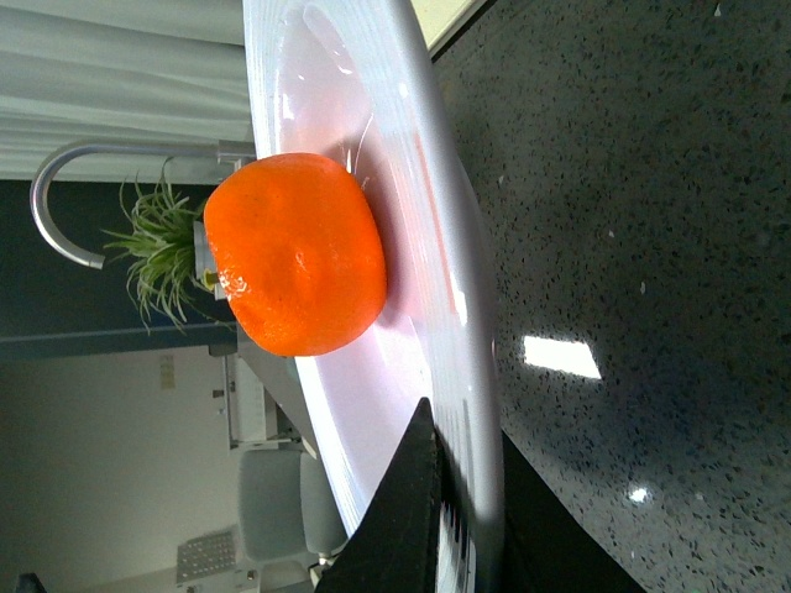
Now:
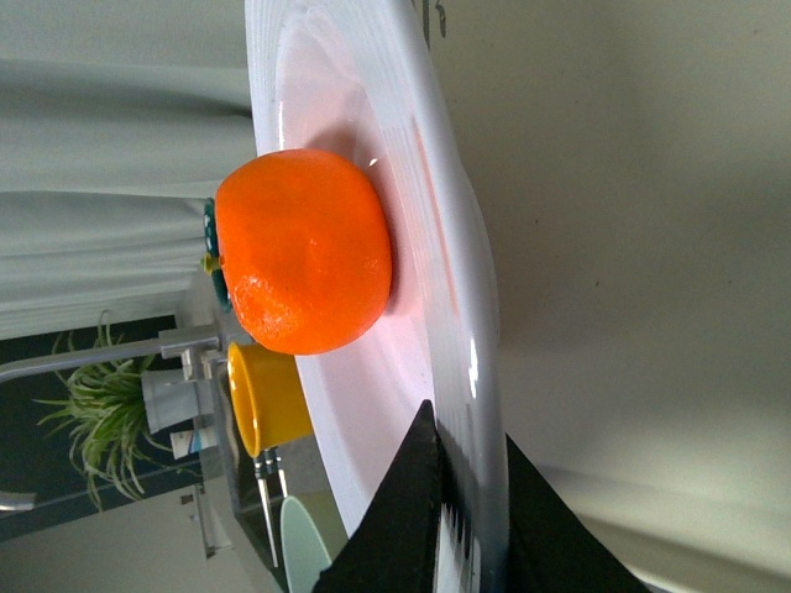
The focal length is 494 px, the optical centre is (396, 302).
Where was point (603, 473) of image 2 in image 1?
out of view
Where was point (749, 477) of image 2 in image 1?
out of view
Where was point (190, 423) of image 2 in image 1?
hidden
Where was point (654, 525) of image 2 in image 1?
out of view
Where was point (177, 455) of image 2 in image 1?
[218, 294]
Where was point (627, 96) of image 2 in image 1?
out of view
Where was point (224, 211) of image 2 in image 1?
moved
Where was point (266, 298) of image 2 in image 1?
moved
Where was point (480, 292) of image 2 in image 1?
moved
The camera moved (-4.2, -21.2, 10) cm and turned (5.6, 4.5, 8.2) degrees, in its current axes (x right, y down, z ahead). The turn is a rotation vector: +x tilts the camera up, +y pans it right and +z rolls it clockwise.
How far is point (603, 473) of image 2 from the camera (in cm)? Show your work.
Match in image 1: out of view, so can't triangulate
Estimated depth ≈ 13.7 cm
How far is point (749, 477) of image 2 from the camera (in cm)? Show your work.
Match in image 1: out of view, so can't triangulate
Estimated depth ≈ 10.2 cm
